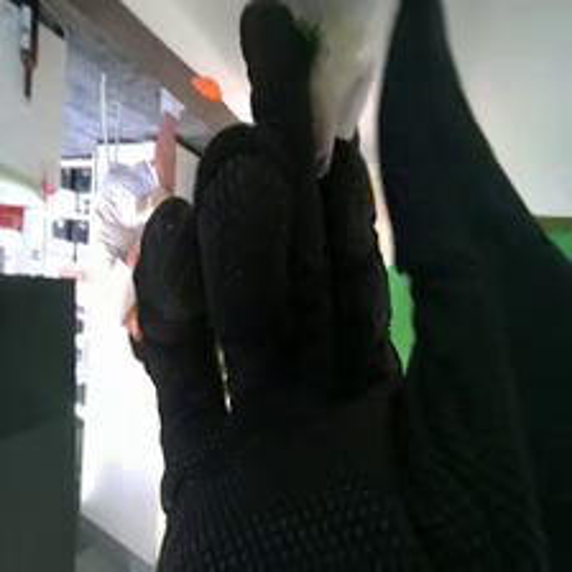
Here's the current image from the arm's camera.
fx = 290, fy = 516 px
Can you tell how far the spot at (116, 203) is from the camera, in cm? 159.7 centimeters.
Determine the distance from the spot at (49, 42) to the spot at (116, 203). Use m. 0.486 meters.
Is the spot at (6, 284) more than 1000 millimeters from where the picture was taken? No.
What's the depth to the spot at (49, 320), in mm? 496 millimeters.
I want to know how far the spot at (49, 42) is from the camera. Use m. 1.301 meters.
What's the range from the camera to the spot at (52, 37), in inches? 51.6 inches.
